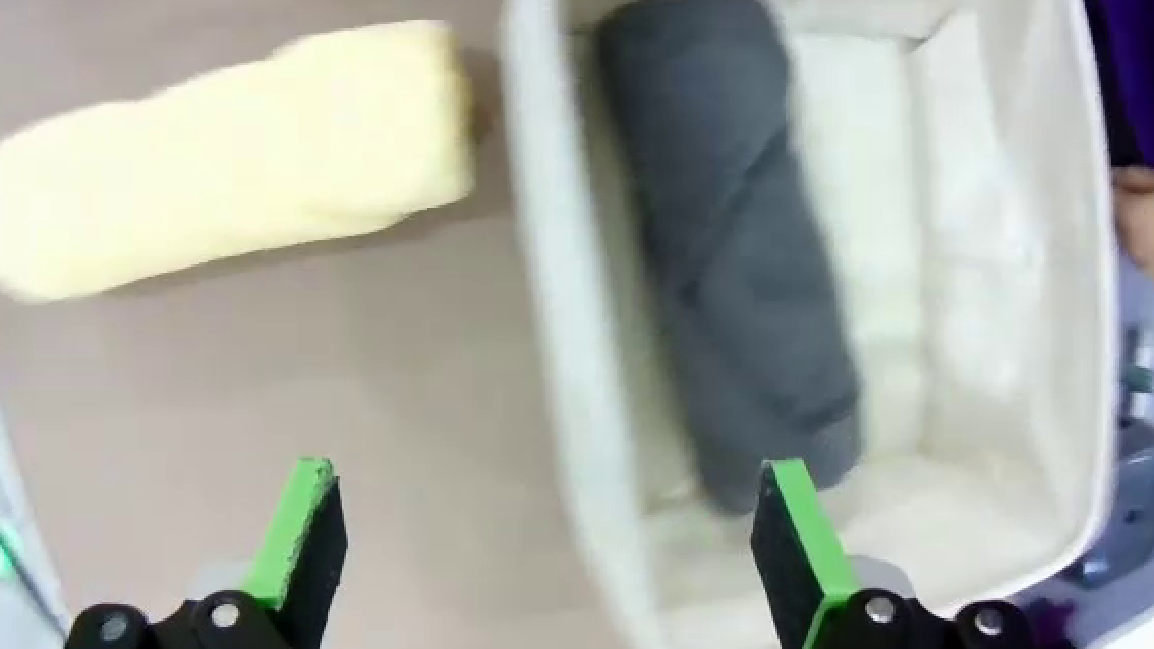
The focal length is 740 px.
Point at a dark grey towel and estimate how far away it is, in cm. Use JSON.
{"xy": [695, 60], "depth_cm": 26.3}
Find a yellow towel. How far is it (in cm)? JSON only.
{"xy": [334, 137], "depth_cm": 25.5}
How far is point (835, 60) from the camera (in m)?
0.34
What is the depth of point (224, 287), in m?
0.33
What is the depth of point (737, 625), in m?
0.27
